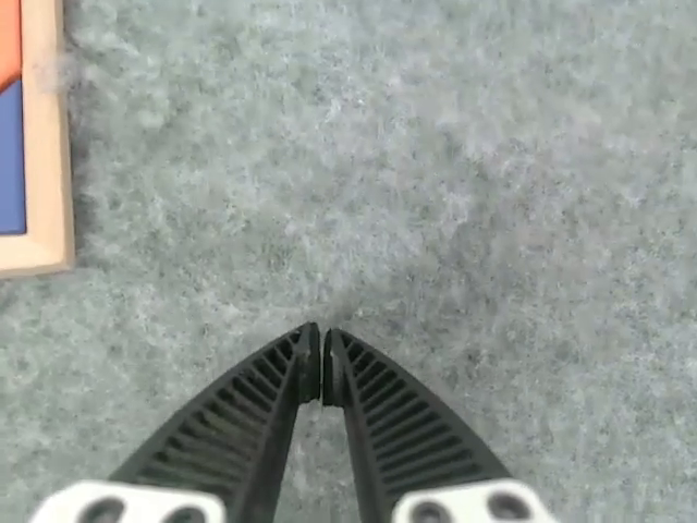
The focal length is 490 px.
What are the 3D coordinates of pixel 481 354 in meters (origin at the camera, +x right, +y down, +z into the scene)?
(0.046, 0.033, 0.165)

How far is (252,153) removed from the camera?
0.548 feet

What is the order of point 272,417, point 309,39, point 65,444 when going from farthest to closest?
point 309,39 > point 65,444 > point 272,417

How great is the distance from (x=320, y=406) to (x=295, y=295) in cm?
3.4

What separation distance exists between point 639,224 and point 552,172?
0.04 metres

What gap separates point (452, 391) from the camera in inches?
6.27

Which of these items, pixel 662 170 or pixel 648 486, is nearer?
pixel 648 486

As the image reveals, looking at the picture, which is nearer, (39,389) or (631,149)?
(39,389)

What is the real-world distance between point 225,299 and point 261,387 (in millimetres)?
49

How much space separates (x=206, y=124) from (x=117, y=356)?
79mm

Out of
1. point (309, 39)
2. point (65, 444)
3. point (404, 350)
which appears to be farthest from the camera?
point (309, 39)

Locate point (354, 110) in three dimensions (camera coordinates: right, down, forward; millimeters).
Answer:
(4, -53, 180)

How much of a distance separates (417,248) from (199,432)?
0.10 meters

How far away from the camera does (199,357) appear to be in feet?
0.48

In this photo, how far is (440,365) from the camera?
0.528ft

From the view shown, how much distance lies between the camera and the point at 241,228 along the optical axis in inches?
6.27

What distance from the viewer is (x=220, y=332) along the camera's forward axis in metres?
0.15

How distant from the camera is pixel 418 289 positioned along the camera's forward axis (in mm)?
167

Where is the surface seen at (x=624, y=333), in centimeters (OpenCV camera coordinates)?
(10.2, 2.8, 18.0)

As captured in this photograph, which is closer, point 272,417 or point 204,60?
point 272,417

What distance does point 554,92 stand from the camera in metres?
0.20

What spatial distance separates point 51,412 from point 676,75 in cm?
27.0

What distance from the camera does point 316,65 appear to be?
18.2 centimetres
